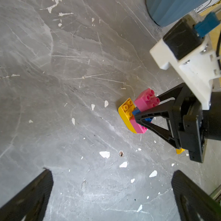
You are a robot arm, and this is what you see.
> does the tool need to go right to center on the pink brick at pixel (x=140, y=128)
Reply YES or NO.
YES.
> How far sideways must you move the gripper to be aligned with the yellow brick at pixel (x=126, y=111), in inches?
right 1.2
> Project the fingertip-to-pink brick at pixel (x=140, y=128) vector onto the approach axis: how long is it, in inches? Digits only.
5.1
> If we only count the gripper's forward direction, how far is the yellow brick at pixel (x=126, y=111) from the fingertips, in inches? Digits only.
5.9
